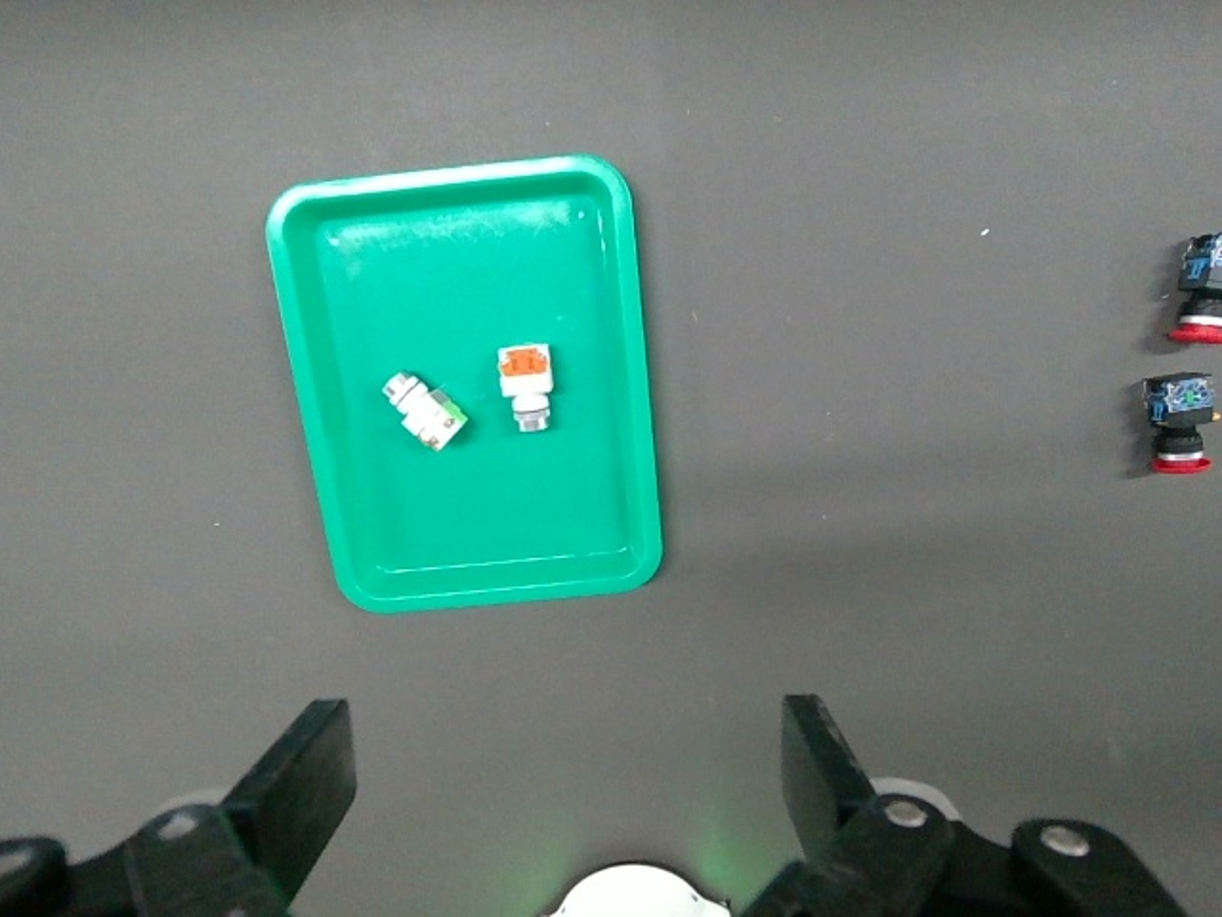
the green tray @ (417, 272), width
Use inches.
10.4 inches

